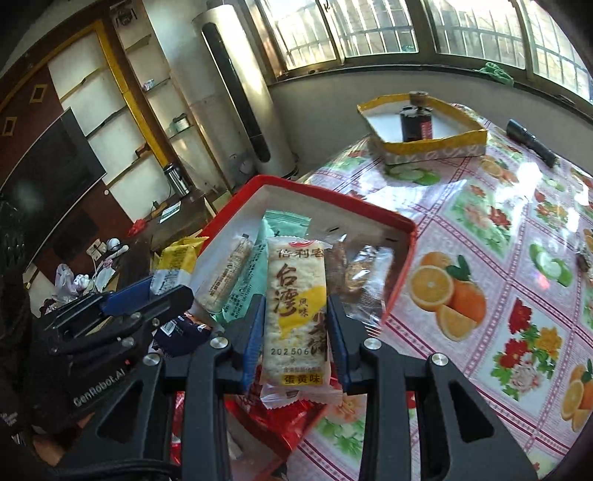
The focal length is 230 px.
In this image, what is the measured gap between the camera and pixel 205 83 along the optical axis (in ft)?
4.839

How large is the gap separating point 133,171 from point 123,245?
23.82 inches

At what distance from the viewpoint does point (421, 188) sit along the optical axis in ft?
0.789

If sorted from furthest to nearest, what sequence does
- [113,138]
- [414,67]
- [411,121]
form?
[113,138] → [414,67] → [411,121]

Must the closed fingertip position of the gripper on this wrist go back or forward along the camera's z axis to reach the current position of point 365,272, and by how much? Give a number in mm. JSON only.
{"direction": "forward", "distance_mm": 37}

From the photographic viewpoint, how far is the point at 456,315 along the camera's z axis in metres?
0.150

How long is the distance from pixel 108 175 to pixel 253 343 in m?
2.002

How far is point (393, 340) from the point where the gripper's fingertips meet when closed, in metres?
0.088

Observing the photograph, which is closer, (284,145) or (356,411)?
(356,411)

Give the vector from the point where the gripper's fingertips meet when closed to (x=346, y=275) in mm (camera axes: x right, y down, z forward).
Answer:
(39, -14, 40)

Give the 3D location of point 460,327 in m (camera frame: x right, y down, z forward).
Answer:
(0.137, 0.068, 0.143)

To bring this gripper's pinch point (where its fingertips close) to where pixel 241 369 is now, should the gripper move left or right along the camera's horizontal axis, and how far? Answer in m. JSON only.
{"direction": "left", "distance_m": 0.019}

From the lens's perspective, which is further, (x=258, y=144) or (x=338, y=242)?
(x=258, y=144)

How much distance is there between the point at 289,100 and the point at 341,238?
1812 mm

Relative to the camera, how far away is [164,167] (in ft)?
5.052

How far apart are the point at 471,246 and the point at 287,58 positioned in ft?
6.852

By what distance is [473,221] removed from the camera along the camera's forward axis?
0.195 m

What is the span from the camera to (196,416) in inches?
1.73

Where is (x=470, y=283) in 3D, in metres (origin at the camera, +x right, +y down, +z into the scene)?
(0.162, 0.036, 0.162)

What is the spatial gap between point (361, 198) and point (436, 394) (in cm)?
23.7

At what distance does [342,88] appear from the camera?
1169mm

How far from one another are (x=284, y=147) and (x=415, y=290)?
1.888 metres

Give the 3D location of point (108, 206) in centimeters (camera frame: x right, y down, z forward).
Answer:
(-151.2, -31.5, 139.1)

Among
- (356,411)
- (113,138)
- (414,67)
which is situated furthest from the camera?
(113,138)

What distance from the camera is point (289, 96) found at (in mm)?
1554

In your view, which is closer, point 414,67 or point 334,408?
point 334,408

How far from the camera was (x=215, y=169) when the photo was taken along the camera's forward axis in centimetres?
189.1
